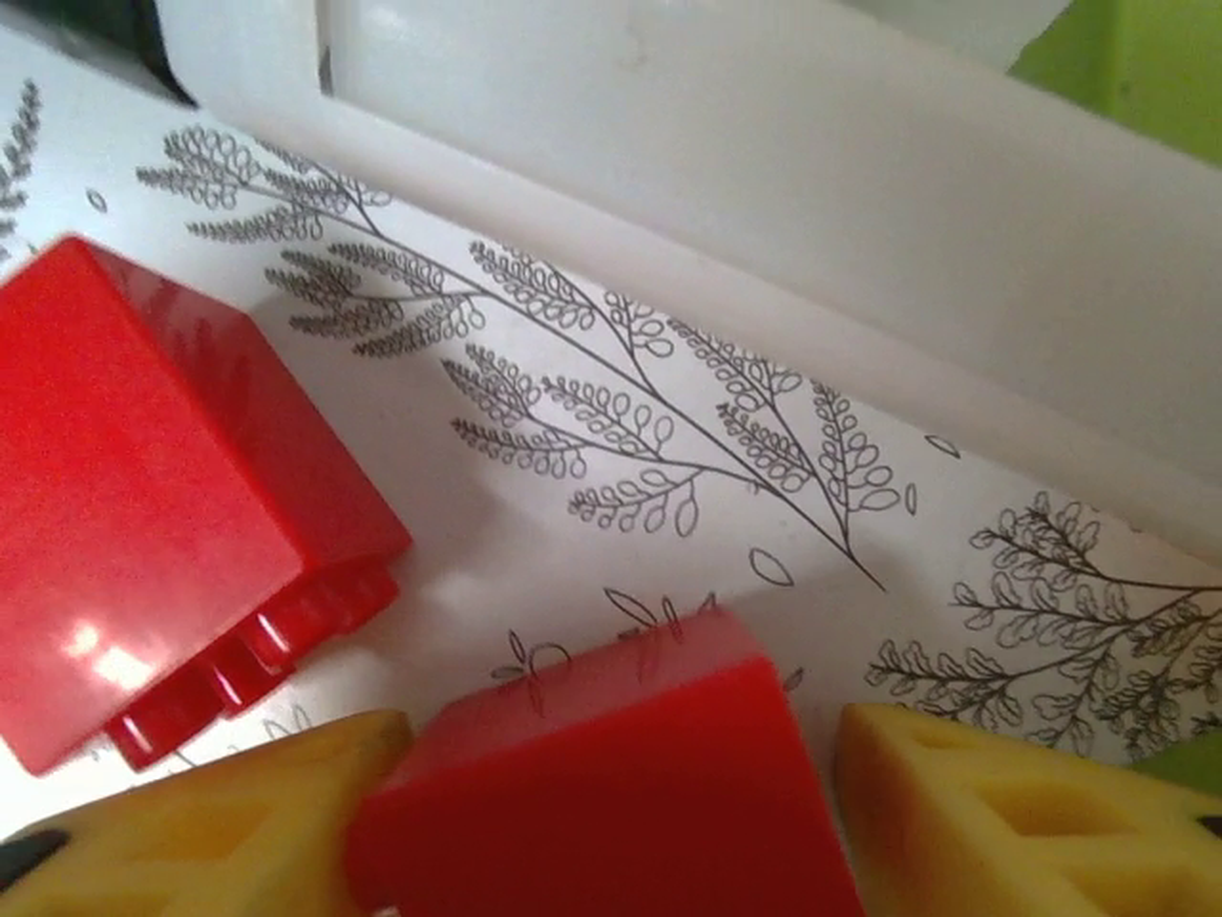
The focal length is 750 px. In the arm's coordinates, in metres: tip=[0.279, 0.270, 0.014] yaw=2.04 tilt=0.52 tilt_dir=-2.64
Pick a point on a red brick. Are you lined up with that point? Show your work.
Red brick: at (573, 812)
Spot straight below the gripper: (626, 742)
Error right in the image ≈ -0.004 m
Error up in the image ≈ 0.002 m
Image right, in the arm's axes = (cos(yaw), sin(yaw)) = (cos(2.04), sin(2.04)) = (-0.452, 0.892)
Image up, in the arm's axes = (-sin(yaw), cos(yaw)) = (-0.892, -0.452)
Move = error right × image right + error up × image up = -0.004 × (-0.452, 0.892) + 0.002 × (-0.892, -0.452) = (0.000, -0.004) m
Goal = tip + move = (0.279, 0.270) + (0.000, -0.004) = (0.279, 0.266) m
Distance to move = √(0.000² + (-0.004)²) = 0.004 m
Lined up (within 0.02 m)? 0.004 < 0.02, so yes
